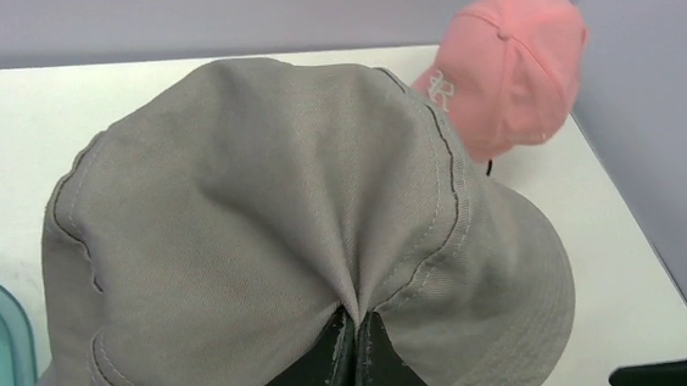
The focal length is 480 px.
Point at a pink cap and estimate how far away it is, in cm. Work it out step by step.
Pixel: (501, 76)
Edge pixels: (464, 10), (559, 125)
Span in pixels = sqrt((559 - 464)**2 + (125 - 10)**2) = 149 px
Real span ~ 17.1 cm
Distance = focal length * real span / span in pixels = 480 * 17.1 / 149 = 55.1 cm
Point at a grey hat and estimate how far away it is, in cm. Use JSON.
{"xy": [274, 194], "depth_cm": 14.0}
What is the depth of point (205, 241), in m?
0.14
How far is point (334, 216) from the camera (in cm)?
13.9
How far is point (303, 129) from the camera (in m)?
0.14
